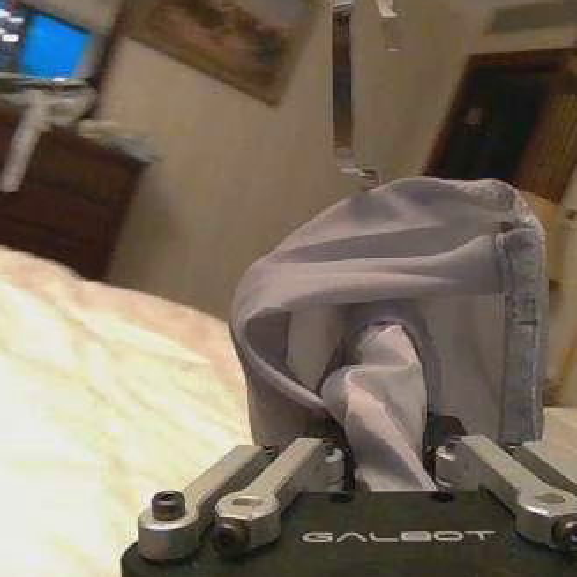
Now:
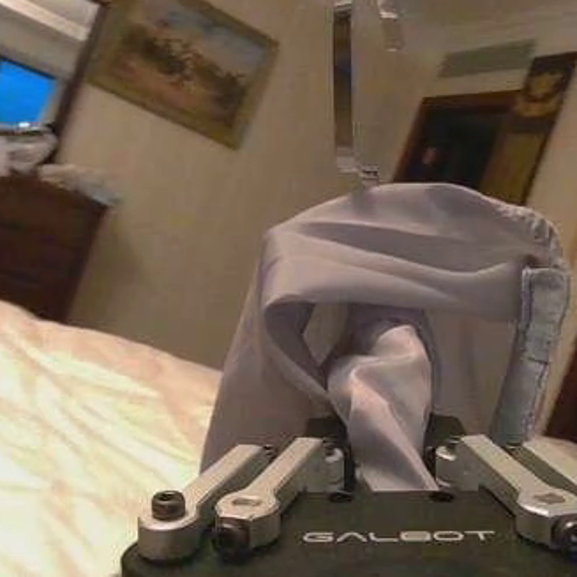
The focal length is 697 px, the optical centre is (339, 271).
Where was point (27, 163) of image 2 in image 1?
[67, 118]
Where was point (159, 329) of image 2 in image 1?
[196, 288]
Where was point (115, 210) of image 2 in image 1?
[154, 167]
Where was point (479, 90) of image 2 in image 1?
[529, 48]
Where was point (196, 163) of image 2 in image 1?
[235, 120]
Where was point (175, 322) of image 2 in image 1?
[212, 281]
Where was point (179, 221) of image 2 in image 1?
[217, 179]
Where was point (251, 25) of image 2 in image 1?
out of view
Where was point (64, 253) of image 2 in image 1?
[103, 210]
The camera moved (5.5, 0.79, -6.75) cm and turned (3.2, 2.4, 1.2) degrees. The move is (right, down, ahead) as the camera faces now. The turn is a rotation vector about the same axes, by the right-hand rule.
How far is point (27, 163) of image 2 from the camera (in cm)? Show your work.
Match in image 1: (67, 118)
Lens distortion: small
Corrected for the turn = (67, 118) rotated by (-3.2, -2.4, -1.2) degrees = (33, 162)
Disparity in x = 33 - 27 = 6 px, too small to triangulate
Depth ≈ 287.5 cm
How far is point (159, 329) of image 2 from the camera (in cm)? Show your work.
Match in image 1: (196, 288)
Lens distortion: small
Corrected for the turn = (196, 288) rotated by (-3.2, -2.4, -1.2) degrees = (166, 331)
Disparity in x = 166 - 159 = 7 px, too small to triangulate
Depth ≈ 369.6 cm
